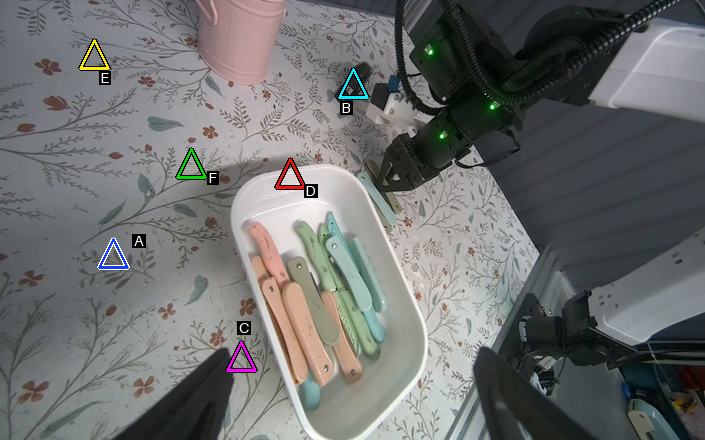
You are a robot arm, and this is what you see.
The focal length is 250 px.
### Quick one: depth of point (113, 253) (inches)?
I'd estimate 8.6 inches.

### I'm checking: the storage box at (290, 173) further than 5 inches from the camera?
Yes.

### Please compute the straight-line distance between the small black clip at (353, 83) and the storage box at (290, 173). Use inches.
I get 9.4 inches.

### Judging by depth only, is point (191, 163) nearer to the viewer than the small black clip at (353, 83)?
Yes.

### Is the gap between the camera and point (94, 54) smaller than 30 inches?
Yes.

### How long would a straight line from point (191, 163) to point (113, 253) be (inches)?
Best guess: 4.3 inches.

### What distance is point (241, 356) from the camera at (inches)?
I'd say 9.5 inches.

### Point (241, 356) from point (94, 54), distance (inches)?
Around 13.3 inches, point to point.

